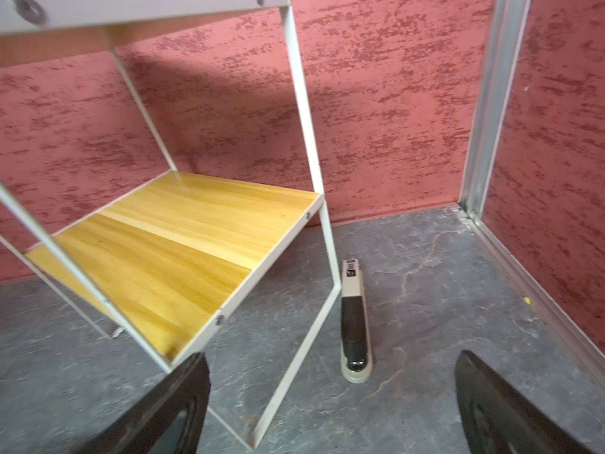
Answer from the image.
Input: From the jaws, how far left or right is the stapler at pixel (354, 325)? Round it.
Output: Just about 0.03 m to the right.
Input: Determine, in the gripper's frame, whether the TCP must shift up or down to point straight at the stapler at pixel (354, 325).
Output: Shift down.
